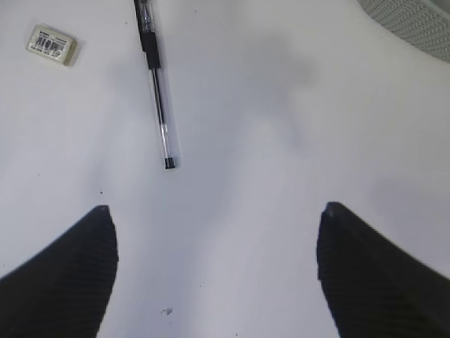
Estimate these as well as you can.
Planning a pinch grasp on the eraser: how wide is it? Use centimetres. That'd be about 2.4 cm.
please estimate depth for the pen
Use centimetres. The depth is 31.9 cm.
